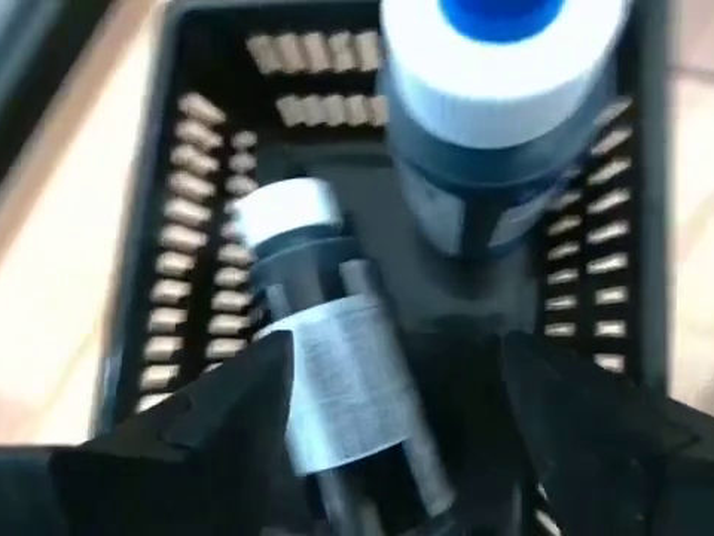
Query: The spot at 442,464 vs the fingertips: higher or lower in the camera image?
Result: In the camera image, the spot at 442,464 appears lower than the fingertips.
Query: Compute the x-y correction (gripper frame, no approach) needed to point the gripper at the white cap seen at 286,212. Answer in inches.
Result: The gripper should go 1.1 in to the left and 1.1 in up.
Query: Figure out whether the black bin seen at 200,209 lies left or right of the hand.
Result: Left, as far as I can tell.
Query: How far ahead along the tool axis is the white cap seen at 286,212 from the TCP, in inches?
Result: 0.9 in along the approach axis.
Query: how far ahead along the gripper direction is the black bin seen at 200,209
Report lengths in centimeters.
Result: Roughly 3.3 cm ahead of the tips.
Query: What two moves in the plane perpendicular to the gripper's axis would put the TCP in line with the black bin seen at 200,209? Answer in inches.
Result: The in-plane displacement from the gripper axis to the black bin seen at 200,209 amounts to 2.1 in to the left and 1.0 in up.
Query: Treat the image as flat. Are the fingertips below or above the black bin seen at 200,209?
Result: In the image, the fingertips are below the black bin seen at 200,209.
